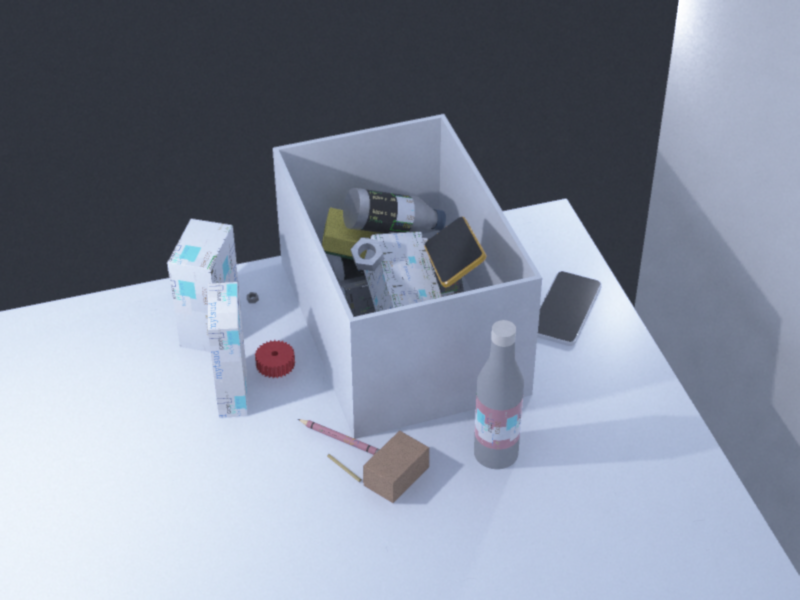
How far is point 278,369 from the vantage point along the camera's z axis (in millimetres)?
2066

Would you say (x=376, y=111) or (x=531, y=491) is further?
(x=376, y=111)

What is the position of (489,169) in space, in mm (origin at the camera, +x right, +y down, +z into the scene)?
(234, -341, 3840)

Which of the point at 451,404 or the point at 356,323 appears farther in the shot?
the point at 451,404

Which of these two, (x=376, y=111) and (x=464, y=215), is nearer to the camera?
(x=464, y=215)

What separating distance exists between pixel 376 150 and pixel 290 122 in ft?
6.139

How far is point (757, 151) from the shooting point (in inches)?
80.42

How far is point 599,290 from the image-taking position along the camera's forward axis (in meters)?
2.199

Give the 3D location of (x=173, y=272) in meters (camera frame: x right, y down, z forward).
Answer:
(-0.312, -0.038, 2.020)

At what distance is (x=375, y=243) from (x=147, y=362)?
37.9 centimetres

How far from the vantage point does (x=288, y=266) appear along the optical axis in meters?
2.200

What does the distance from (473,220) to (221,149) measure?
6.246 feet

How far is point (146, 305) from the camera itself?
2185 millimetres

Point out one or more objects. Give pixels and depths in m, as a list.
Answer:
- box (396, 466): 1.900 m
- pen (339, 436): 1.980 m

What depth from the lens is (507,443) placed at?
6.292 ft

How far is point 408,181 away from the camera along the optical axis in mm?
2219

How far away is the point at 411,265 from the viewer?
2019 millimetres

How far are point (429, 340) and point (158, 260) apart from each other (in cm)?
179.0
